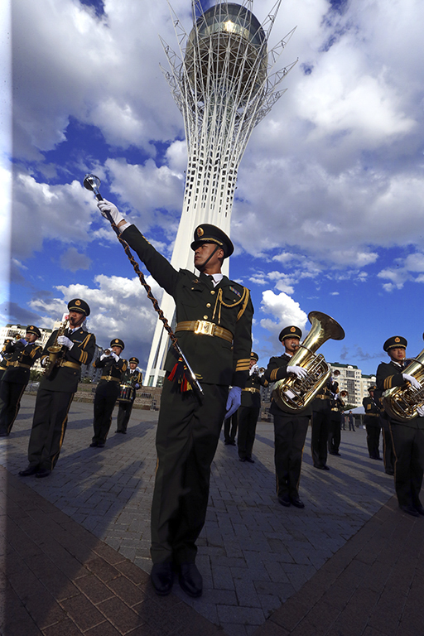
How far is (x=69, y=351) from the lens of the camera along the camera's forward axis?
5293 millimetres

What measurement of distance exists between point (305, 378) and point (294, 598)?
2.86 metres

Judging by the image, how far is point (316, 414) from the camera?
815 centimetres

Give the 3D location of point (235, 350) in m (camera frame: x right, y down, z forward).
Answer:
(0.23, 0.32, 3.19)

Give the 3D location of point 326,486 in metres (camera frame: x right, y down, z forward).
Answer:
(2.15, 3.16, 6.04)

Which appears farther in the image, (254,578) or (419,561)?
(419,561)

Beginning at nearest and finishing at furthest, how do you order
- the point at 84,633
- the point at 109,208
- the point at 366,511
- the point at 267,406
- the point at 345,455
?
the point at 84,633
the point at 109,208
the point at 366,511
the point at 345,455
the point at 267,406

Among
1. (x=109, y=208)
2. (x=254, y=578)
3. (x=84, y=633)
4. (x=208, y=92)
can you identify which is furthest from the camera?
(x=208, y=92)

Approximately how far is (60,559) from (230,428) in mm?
8943

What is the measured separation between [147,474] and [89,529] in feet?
7.59

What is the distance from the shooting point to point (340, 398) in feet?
35.4

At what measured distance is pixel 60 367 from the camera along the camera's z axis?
523 cm

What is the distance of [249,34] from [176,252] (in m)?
28.4

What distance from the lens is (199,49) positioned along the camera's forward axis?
1560 inches

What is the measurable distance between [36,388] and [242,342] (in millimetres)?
24050

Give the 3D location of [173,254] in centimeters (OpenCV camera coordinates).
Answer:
(-513, -844, 4288)

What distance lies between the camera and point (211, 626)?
77.2 inches

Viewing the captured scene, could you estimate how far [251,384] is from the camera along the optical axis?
900 cm

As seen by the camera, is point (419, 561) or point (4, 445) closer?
point (419, 561)

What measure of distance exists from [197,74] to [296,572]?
5008 centimetres

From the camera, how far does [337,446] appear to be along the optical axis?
1046 centimetres

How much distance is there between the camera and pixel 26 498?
366 cm

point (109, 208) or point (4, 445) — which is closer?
point (109, 208)
